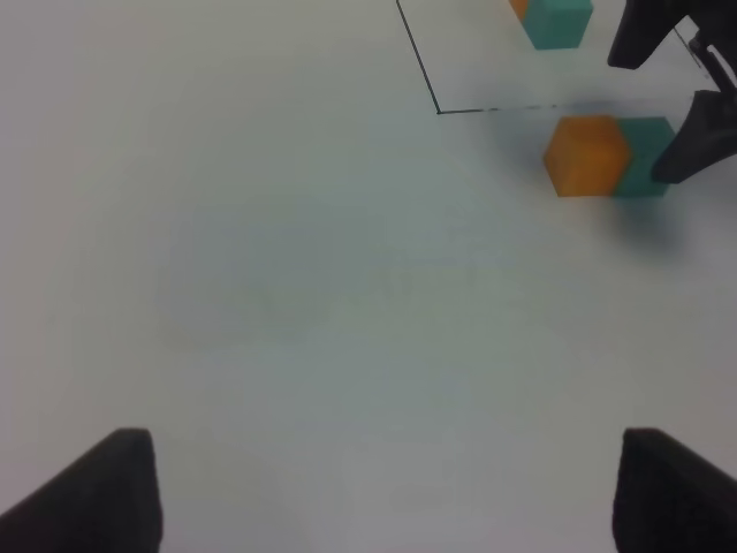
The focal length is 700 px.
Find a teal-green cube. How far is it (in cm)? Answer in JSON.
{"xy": [648, 135], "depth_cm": 47.8}
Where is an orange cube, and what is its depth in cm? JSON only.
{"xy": [590, 154], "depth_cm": 46.7}
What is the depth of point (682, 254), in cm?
47.1
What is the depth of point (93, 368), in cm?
37.7
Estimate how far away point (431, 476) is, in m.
0.36
